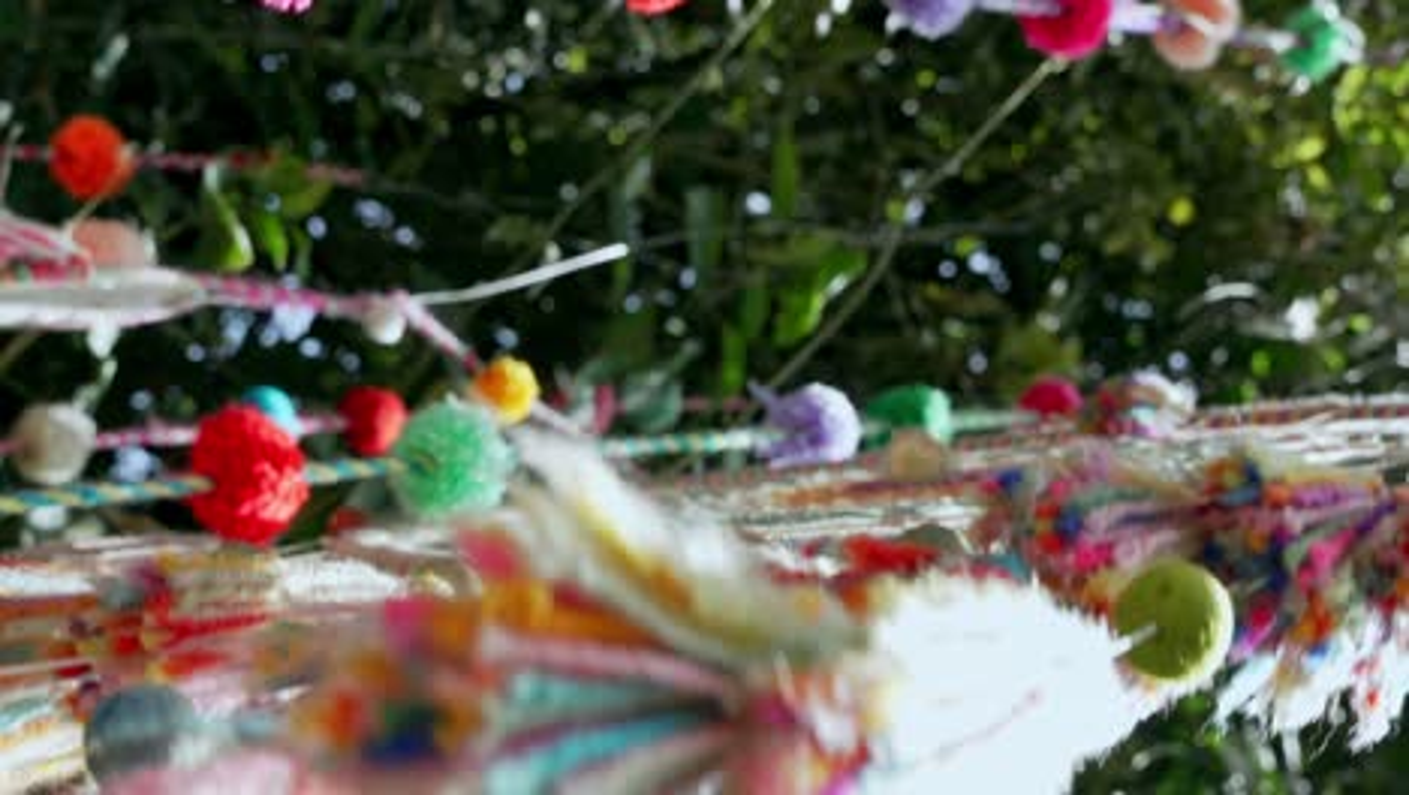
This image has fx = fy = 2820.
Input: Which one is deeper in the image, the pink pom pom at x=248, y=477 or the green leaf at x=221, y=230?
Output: the green leaf
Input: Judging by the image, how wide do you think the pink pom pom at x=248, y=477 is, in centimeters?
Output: roughly 3.6 centimeters
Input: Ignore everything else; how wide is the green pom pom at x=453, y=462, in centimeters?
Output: roughly 3.6 centimeters
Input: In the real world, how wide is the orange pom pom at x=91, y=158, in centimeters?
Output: roughly 3.1 centimeters
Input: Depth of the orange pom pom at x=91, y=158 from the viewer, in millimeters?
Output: roughly 1034 millimeters
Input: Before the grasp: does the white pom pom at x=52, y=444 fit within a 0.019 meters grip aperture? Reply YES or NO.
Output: NO
